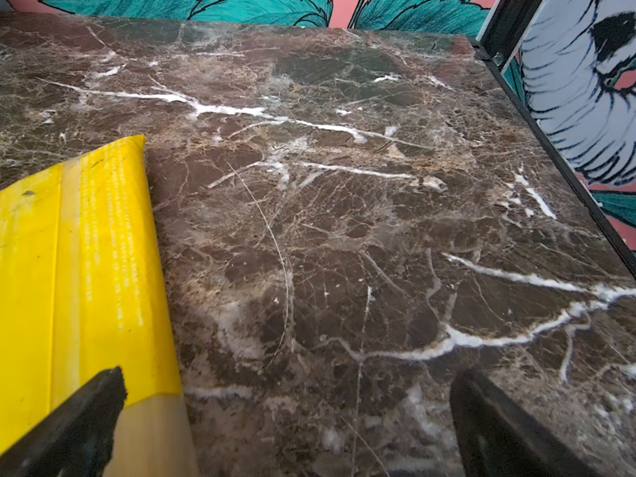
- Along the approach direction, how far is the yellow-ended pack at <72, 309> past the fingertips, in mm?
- Around 43 millimetres to go.
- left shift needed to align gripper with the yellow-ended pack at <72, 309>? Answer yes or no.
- yes
